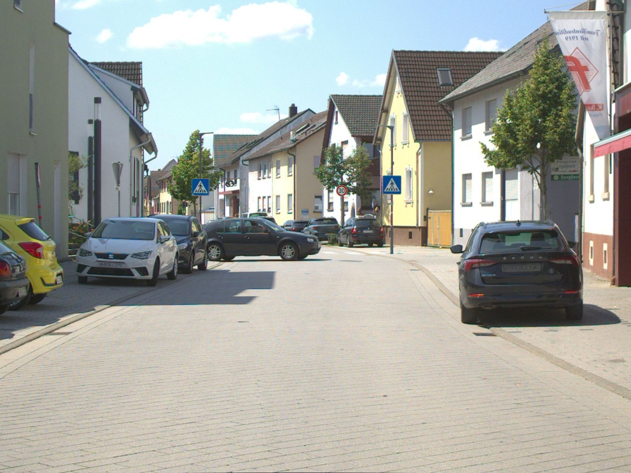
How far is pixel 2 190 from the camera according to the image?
103 feet

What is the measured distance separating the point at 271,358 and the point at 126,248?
15.0 metres

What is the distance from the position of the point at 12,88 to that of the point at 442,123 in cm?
3690

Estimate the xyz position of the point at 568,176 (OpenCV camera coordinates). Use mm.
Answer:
(7873, -1856, 42147)

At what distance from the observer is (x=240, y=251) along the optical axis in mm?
44209

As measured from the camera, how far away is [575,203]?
48.3 m

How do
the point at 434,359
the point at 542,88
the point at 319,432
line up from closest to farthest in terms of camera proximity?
1. the point at 319,432
2. the point at 434,359
3. the point at 542,88

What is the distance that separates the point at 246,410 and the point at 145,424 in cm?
89

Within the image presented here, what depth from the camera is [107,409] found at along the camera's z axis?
10.4 metres

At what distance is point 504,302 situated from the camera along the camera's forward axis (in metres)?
18.8

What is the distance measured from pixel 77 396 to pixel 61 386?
0.87 metres

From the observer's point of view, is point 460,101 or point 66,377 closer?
point 66,377

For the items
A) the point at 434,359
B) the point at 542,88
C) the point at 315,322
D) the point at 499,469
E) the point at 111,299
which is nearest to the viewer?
the point at 499,469

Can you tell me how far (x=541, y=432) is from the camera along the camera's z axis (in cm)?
950

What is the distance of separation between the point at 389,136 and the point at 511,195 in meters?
20.3

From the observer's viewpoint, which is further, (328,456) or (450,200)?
(450,200)

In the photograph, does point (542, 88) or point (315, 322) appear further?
point (542, 88)

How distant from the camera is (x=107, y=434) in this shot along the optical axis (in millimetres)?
9057

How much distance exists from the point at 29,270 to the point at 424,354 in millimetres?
6685

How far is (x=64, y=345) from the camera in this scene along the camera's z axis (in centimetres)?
1581

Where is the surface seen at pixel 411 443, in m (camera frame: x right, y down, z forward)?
(0.63, 1.35, 8.86)

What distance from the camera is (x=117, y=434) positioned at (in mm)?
9060

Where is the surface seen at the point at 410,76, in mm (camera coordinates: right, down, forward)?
(4932, -8210, 69939)
